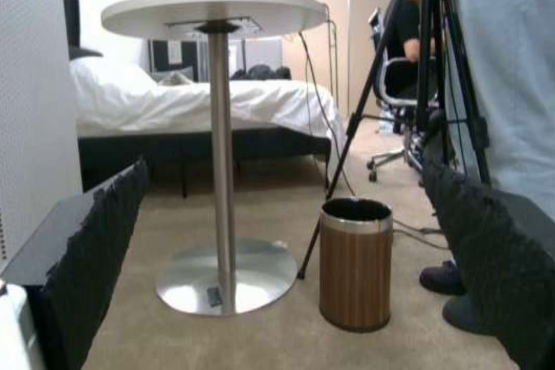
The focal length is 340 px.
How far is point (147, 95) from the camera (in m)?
2.035
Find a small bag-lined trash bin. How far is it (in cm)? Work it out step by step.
Position in the image: (355, 245)
Edge pixels: (320, 264), (390, 265)
Span in the image = sqrt((390 - 320)^2 + (265 - 264)^2) = 70 px
Actual span ≈ 19.0 cm
Distance = focal length * actual span / span in the image = 340 * 19.0 / 70 = 92.3 cm
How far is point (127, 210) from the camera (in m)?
0.104
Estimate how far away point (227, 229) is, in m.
1.205
